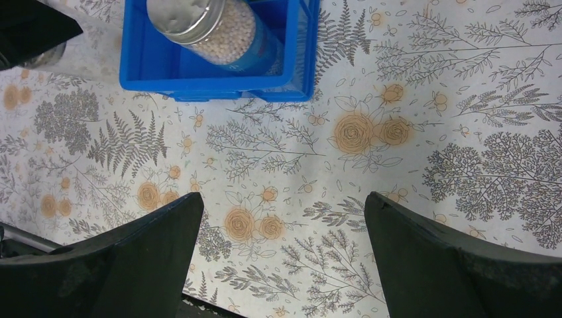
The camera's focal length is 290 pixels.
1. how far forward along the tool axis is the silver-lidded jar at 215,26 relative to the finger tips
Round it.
approx. 12 cm
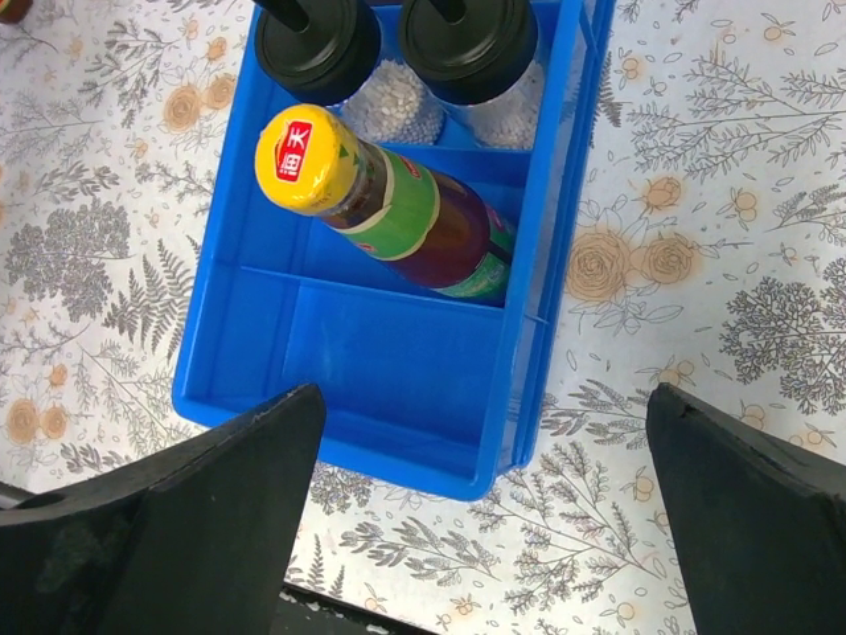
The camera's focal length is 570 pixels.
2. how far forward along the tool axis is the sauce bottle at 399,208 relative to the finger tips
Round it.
approx. 8 cm
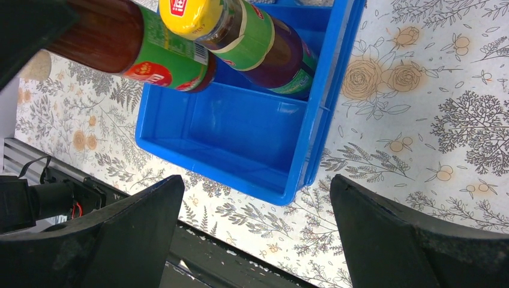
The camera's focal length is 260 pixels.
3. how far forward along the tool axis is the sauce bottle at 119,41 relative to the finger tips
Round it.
approx. 7 cm
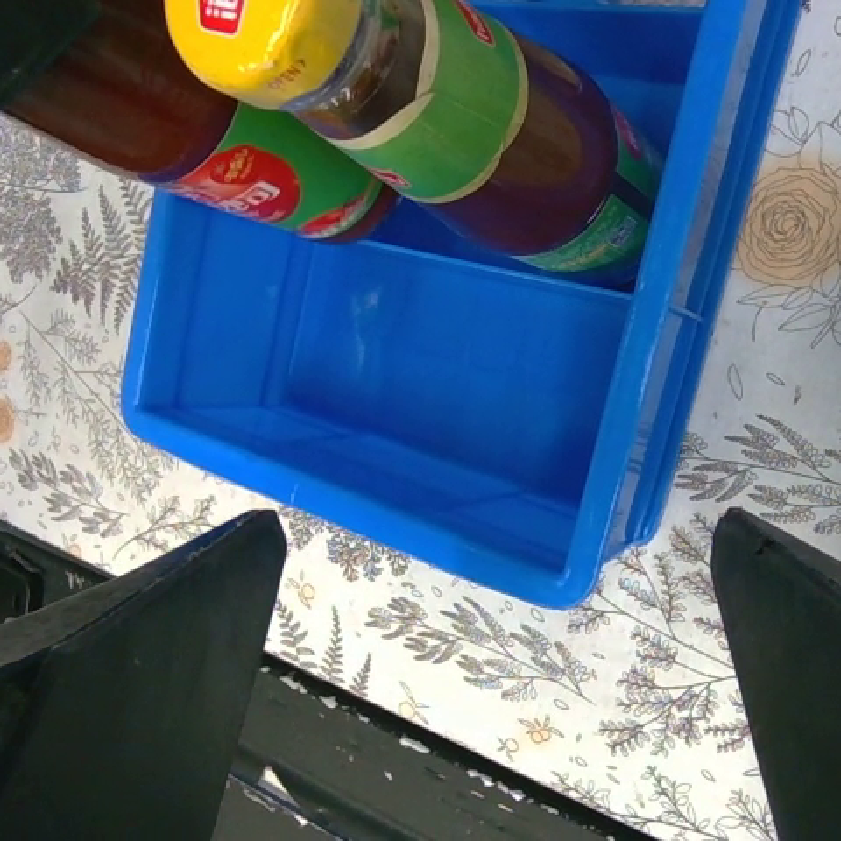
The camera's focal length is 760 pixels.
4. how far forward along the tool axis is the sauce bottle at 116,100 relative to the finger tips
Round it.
approx. 8 cm
